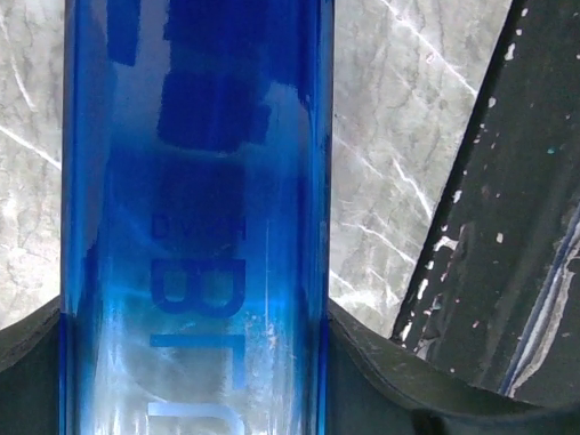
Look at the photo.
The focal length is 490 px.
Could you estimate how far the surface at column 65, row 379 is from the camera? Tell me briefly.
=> The range from the camera to the surface at column 65, row 379 is 10.1 cm.
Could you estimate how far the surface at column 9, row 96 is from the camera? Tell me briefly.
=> The range from the camera to the surface at column 9, row 96 is 16.7 cm.
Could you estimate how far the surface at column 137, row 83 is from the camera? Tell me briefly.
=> The range from the camera to the surface at column 137, row 83 is 9.9 cm.
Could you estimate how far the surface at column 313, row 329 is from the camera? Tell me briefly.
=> The range from the camera to the surface at column 313, row 329 is 10.8 cm.
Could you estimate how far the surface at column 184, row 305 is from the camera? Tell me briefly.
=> The range from the camera to the surface at column 184, row 305 is 10.1 cm.
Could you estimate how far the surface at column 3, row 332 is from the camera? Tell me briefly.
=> The range from the camera to the surface at column 3, row 332 is 9.3 cm.
